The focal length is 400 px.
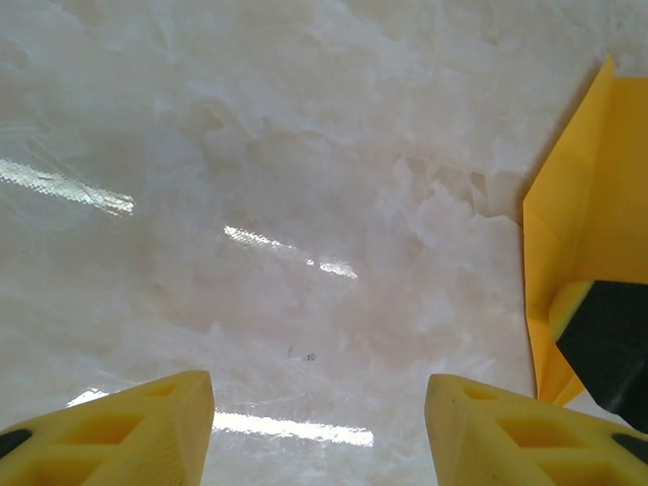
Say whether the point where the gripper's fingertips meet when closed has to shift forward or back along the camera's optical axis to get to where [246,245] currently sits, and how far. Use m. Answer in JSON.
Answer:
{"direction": "forward", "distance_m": 0.074}

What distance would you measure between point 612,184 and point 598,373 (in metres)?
0.113

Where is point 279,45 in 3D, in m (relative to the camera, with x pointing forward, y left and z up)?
(0.165, 0.016, 0.084)

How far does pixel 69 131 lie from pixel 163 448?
126 millimetres

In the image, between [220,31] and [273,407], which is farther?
[273,407]

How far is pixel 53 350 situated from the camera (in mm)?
148

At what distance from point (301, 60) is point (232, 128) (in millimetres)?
42

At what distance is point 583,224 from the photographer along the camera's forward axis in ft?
0.744

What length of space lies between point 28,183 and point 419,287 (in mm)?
168

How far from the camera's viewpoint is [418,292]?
0.196 metres

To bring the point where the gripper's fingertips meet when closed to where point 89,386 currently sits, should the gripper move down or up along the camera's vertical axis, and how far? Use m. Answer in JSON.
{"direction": "down", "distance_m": 0.020}

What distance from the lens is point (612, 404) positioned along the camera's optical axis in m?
0.156

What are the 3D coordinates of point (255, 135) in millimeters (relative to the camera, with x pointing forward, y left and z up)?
(165, 26, 46)

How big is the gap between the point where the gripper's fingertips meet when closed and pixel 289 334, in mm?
84

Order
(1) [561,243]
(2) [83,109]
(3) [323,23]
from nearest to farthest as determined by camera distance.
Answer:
(2) [83,109] → (3) [323,23] → (1) [561,243]

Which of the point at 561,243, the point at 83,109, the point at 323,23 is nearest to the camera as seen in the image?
the point at 83,109

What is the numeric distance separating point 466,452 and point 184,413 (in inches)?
2.08

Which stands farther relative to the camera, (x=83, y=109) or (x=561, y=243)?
(x=561, y=243)

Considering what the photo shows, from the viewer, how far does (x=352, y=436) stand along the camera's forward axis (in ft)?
0.627

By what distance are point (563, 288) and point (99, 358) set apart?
21.6 cm

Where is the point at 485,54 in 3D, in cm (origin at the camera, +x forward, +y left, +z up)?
(19.6, -8.4, 9.6)

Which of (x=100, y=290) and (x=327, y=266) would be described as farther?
(x=327, y=266)

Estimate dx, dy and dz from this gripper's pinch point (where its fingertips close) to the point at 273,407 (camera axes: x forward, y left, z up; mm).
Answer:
(84, 20, -38)

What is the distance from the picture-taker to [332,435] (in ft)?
0.616

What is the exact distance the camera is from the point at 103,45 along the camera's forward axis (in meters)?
0.145

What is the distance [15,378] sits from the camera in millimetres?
145

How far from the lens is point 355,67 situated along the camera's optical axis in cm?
17.6
